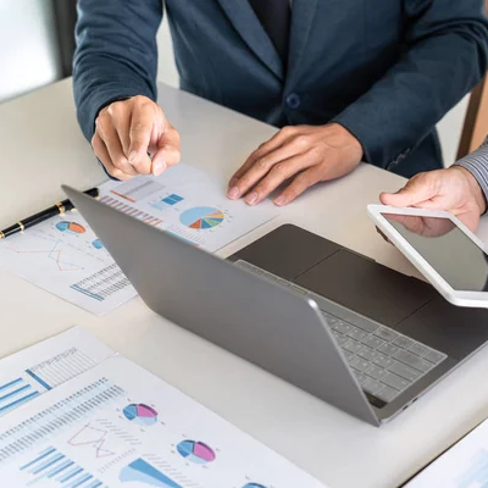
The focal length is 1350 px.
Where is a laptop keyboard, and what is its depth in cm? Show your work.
Pixel: (372, 350)
Opposite edges: (236, 262), (421, 377)
Size in pixels = sqrt((421 - 236)^2 + (377 - 262)^2) = 218 px
True size: about 18.7 cm
Distance = focal length * true size / size in pixels = 1350 * 18.7 / 218 = 115.8 cm
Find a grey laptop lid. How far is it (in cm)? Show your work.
Pixel: (228, 305)
Opposite edges: (62, 188), (377, 417)
Size in pixels = sqrt((377 - 62)^2 + (417 - 188)^2) = 389 px
True size: about 32.0 cm
Distance = focal length * true size / size in pixels = 1350 * 32.0 / 389 = 111.1 cm
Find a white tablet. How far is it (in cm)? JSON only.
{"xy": [453, 259], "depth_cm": 122.3}
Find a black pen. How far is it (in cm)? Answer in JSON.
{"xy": [40, 216], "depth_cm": 137.8}
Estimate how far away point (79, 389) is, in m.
1.14
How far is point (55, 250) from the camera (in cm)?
133.6
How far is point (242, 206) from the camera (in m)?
1.42
